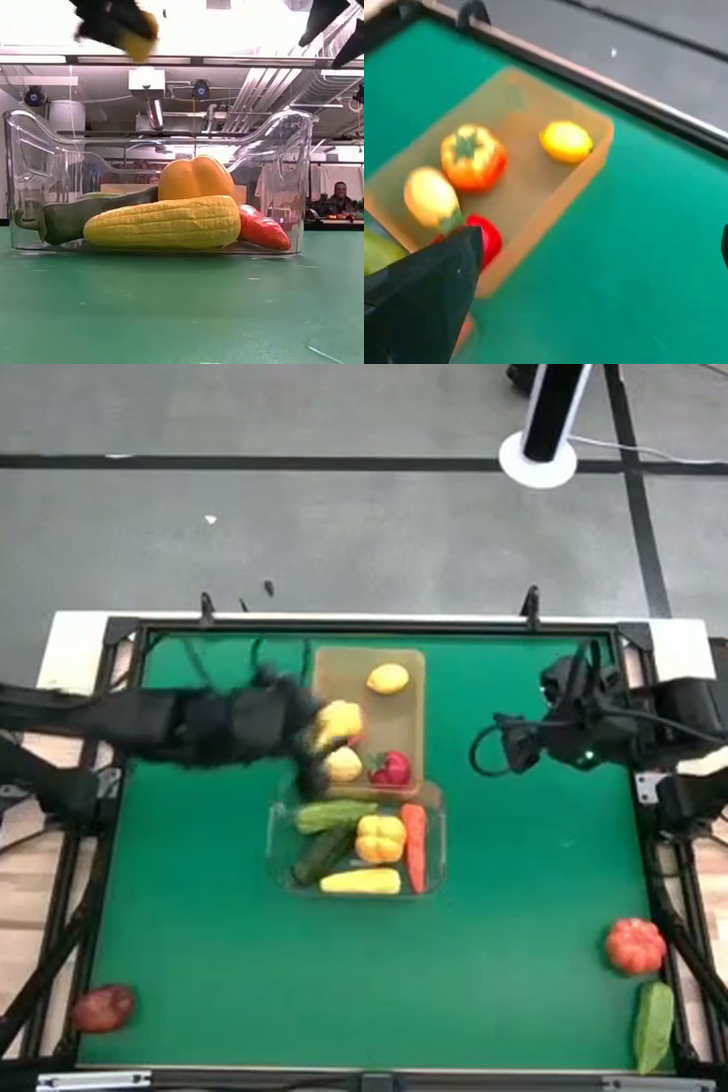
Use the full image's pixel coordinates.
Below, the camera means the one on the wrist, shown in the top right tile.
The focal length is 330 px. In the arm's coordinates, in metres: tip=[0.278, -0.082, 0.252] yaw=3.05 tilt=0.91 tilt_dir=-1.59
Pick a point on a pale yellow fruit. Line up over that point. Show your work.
Pale yellow fruit: pixel (430, 195)
Where the gripper would land: (611, 335)
Error right in the image ≈ -0.199 m
Error up in the image ≈ 0.139 m
Image right, in the arm's axes = (cos(yaw), sin(yaw)) = (cos(3.05), sin(3.05)) = (-0.996, 0.091)
Image up, in the arm's axes = (-sin(yaw), cos(yaw)) = (-0.091, -0.996)
Move = error right · image right + error up · image up = -0.199 · (-0.996, 0.091) + 0.139 · (-0.091, -0.996) = (0.186, -0.157) m
New position = tip + move = (0.278, -0.082) + (0.186, -0.157) = (0.464, -0.239) m
Distance to move = √(0.186² + (-0.157)²) = 0.243 m
Already lined up (within 0.02 m)? 0.243 ≥ 0.02, so no
